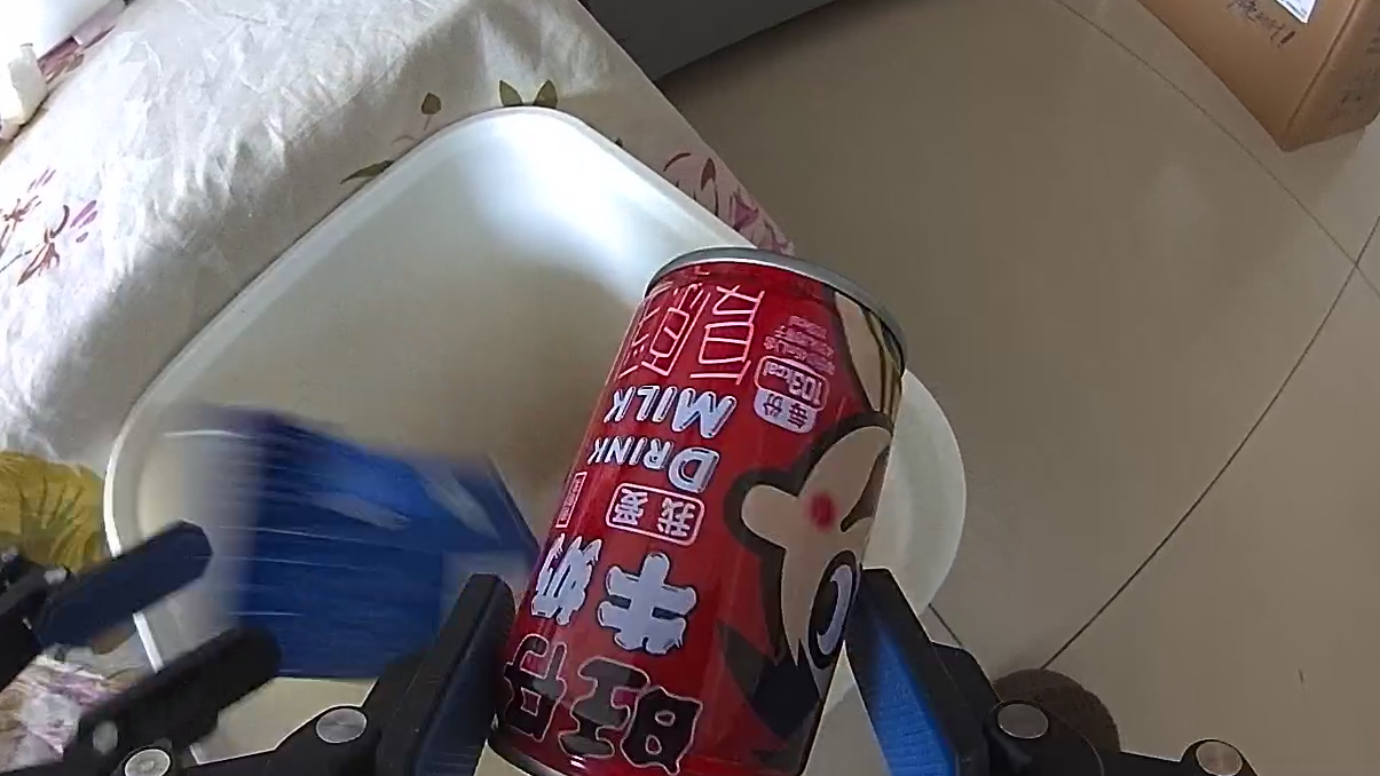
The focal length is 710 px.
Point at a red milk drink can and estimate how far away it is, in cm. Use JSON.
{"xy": [714, 473], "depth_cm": 9.7}
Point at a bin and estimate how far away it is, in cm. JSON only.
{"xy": [450, 290], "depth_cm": 27.6}
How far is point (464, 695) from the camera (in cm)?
8.6
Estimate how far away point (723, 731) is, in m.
0.085
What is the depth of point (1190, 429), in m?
0.420
